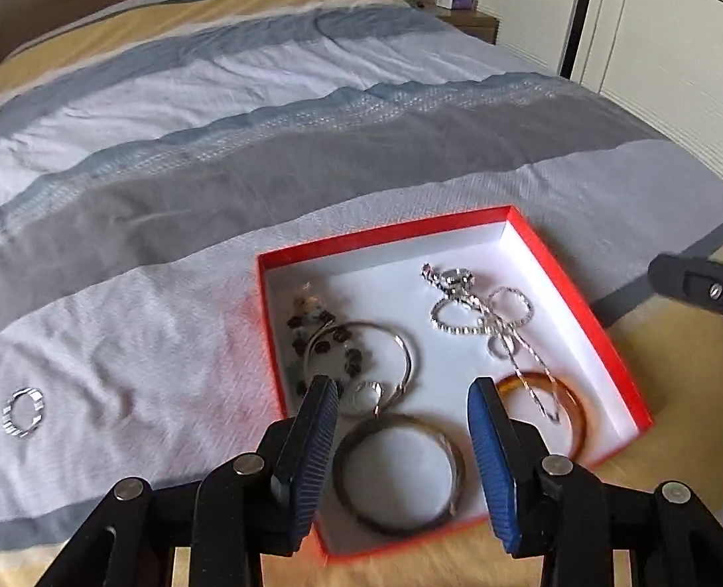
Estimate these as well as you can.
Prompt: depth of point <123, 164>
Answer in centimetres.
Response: 41.9 centimetres.

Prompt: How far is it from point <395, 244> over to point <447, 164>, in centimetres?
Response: 15.3 centimetres.

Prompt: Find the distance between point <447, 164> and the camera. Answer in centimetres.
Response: 40.7 centimetres.

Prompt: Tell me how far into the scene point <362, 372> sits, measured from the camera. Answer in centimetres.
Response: 26.2 centimetres.

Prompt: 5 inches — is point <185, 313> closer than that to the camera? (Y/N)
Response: N.

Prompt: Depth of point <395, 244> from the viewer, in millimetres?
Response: 307 millimetres.

